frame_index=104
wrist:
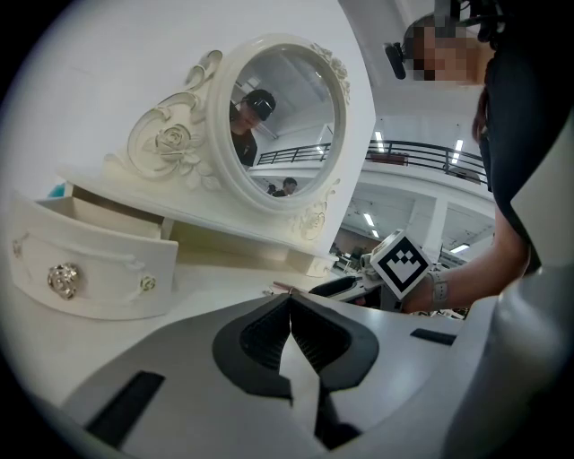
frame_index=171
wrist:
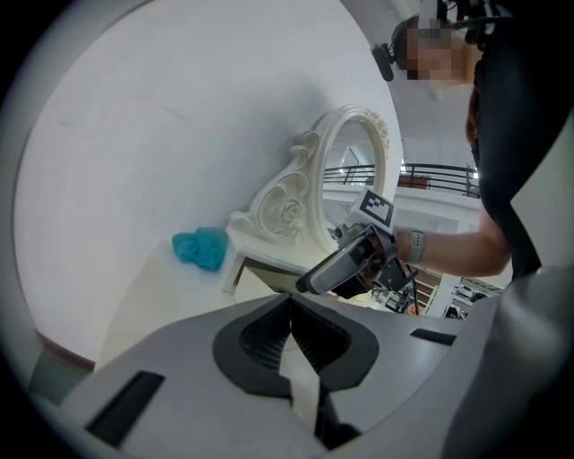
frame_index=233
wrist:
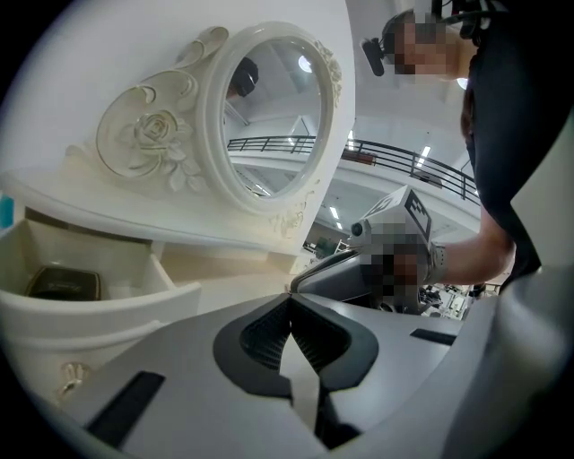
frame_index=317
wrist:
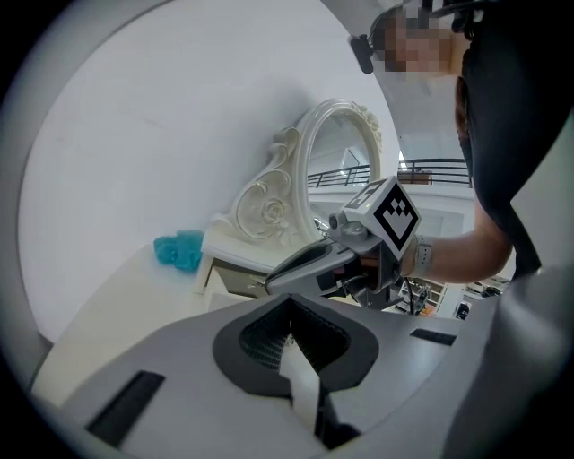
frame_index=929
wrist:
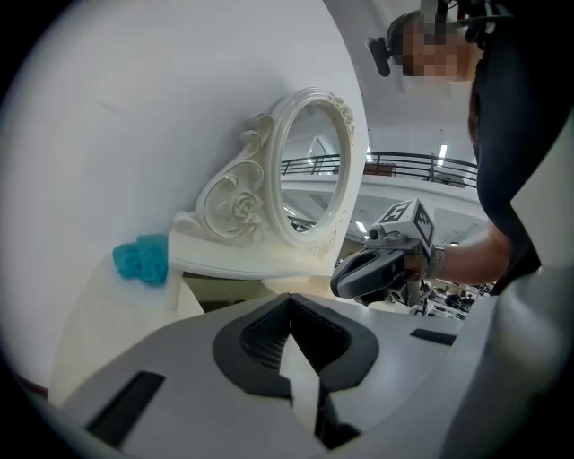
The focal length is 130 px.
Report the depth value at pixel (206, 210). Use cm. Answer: 23.8 centimetres
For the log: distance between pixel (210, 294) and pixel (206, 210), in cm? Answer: 15.4 centimetres
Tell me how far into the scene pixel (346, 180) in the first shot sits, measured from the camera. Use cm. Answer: 63.2 centimetres
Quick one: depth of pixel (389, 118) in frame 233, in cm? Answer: 248.5 centimetres
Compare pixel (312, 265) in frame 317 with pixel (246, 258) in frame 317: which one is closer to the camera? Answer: pixel (312, 265) in frame 317
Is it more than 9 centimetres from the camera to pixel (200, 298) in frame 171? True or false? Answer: true
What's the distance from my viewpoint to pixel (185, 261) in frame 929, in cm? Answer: 13.3 centimetres
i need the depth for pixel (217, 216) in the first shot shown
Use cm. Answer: 29.5 centimetres
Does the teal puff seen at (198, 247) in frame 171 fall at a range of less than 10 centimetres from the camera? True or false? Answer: false
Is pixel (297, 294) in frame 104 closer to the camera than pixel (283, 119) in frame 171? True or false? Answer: true
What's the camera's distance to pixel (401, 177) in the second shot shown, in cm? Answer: 264.1 centimetres
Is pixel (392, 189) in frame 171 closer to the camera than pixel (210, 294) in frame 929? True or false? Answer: false
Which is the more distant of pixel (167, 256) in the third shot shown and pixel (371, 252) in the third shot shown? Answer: pixel (167, 256) in the third shot shown
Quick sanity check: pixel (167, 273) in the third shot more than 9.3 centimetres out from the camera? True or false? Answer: true
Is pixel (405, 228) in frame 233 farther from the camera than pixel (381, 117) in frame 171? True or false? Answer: false
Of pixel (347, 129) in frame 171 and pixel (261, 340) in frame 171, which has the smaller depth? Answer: pixel (261, 340) in frame 171
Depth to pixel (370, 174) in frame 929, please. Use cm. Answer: 286.4 centimetres
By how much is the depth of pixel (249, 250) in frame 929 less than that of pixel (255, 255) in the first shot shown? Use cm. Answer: 5.3 centimetres
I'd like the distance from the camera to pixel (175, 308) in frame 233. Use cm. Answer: 6.2 centimetres
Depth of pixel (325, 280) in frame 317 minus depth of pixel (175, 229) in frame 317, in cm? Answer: -12.1 centimetres
